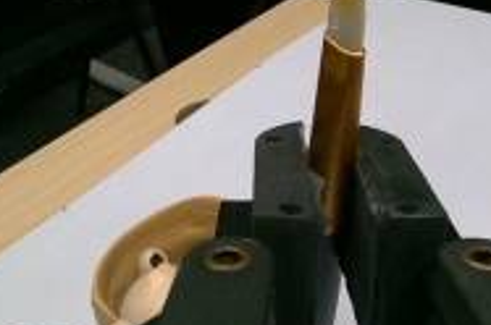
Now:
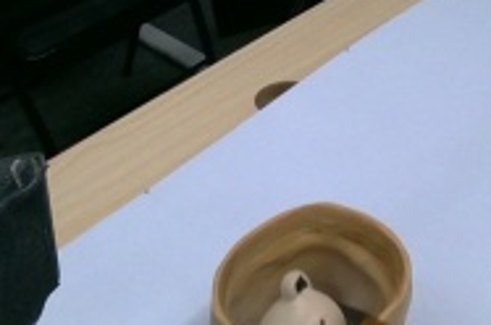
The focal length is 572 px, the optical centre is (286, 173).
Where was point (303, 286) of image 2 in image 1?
[159, 261]
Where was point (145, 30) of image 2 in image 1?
[95, 67]
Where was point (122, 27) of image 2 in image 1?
[68, 65]
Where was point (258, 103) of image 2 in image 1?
[177, 120]
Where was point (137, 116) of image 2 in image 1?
[62, 142]
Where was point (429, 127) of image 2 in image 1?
hidden
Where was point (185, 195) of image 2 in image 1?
[100, 209]
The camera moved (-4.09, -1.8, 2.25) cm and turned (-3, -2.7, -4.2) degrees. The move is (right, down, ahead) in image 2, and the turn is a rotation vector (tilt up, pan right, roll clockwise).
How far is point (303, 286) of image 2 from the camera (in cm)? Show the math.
Match in image 1: (159, 261)
Lens distortion: small
Without the rotation = (159, 261) rotated by (3, 2.7, 4.2) degrees = (183, 222)
Shift in x = 183 - 303 = -120 px
Pixels from centre = 183 - 286 = -103 px
Depth = (focal length × move right - pixels from centre × move ahead) / shift = (572 × (-4.09) - (-103) × 2.25) / (-120) = (-2339.48 - (-231.75)) / (-120) = -2107.73 / (-120) = 17.6 cm
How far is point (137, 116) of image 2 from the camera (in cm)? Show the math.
Match in image 1: (62, 142)
Lens distortion: small
Without the rotation = (62, 142) rotated by (3, 2.7, 4.2) degrees = (95, 97)
Shift in x = 95 - 137 = -42 px
Pixels from centre = 95 - 286 = -191 px
Depth = (focal length × move right - pixels from centre × move ahead) / shift = (572 × (-4.09) - (-191) × 2.25) / (-42) = (-2339.48 - (-429.75)) / (-42) = -1909.73 / (-42) = 45.5 cm
